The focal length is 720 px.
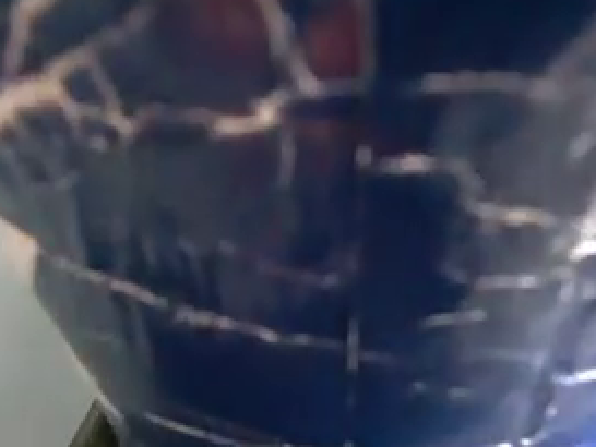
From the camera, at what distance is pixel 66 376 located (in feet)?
0.66

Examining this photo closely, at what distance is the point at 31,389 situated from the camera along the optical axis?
0.652ft

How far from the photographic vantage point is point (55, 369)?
0.666ft

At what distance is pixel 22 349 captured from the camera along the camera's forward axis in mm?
208
